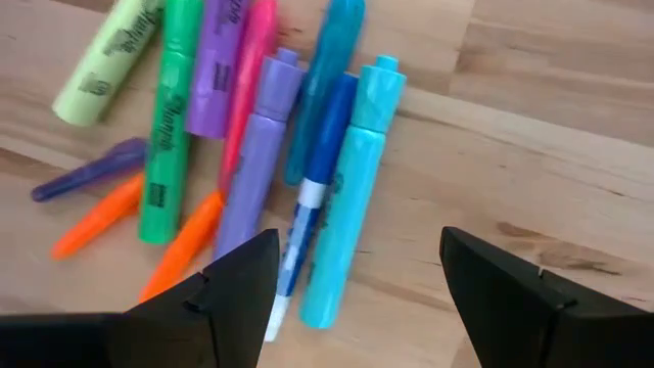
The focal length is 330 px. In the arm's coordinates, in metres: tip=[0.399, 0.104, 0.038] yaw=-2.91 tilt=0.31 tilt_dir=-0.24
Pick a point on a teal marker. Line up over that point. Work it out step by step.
Teal marker: pixel (380, 87)
Going straight down, the gripper lands at: (384, 202)
Gap right in the picture ≈ -0.002 m
Gap up in the picture ≈ 0.050 m
Picture right, in the arm's axes = (cos(yaw), sin(yaw)) = (cos(-2.91), sin(-2.91)) = (-0.973, -0.230)
Picture up, in the arm's axes = (-sin(yaw), cos(yaw)) = (0.230, -0.973)
Move = gap right * picture right + gap up * picture up = -0.002 * (-0.973, -0.230) + 0.050 * (0.230, -0.973) = (0.013, -0.048) m
Target = tip + move = (0.399, 0.104) + (0.013, -0.048) = (0.412, 0.056) m
Length of the move = sqrt(0.013^2 + (-0.048)^2) = 0.050 m
Lined up before the move (within 0.02 m)? 0.050 >= 0.02, so no
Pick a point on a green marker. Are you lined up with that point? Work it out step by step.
Green marker: pixel (126, 31)
Going straight down, the gripper lands at: (384, 202)
Gap right in the picture ≈ -0.119 m
Gap up in the picture ≈ 0.076 m
Picture right, in the arm's axes = (cos(yaw), sin(yaw)) = (cos(-2.91), sin(-2.91)) = (-0.973, -0.230)
Picture up, in the arm's axes = (-sin(yaw), cos(yaw)) = (0.230, -0.973)
Move = gap right * picture right + gap up * picture up = -0.119 * (-0.973, -0.230) + 0.076 * (0.230, -0.973) = (0.133, -0.047) m
Target = tip + move = (0.399, 0.104) + (0.133, -0.047) = (0.532, 0.057) m
Length of the move = sqrt(0.133^2 + (-0.047)^2) = 0.141 m
Lined up (within 0.02 m)? 0.141 >= 0.02, so no
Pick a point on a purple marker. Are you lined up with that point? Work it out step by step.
Purple marker: pixel (280, 80)
Going straight down, the gripper lands at: (384, 202)
Gap right in the picture ≈ -0.043 m
Gap up in the picture ≈ 0.053 m
Picture right, in the arm's axes = (cos(yaw), sin(yaw)) = (cos(-2.91), sin(-2.91)) = (-0.973, -0.230)
Picture up, in the arm's axes = (-sin(yaw), cos(yaw)) = (0.230, -0.973)
Move = gap right * picture right + gap up * picture up = -0.043 * (-0.973, -0.230) + 0.053 * (0.230, -0.973) = (0.054, -0.042) m
Target = tip + move = (0.399, 0.104) + (0.054, -0.042) = (0.453, 0.062) m
Length of the move = sqrt(0.054^2 + (-0.042)^2) = 0.068 m
Lined up (within 0.02 m)? 0.068 >= 0.02, so no
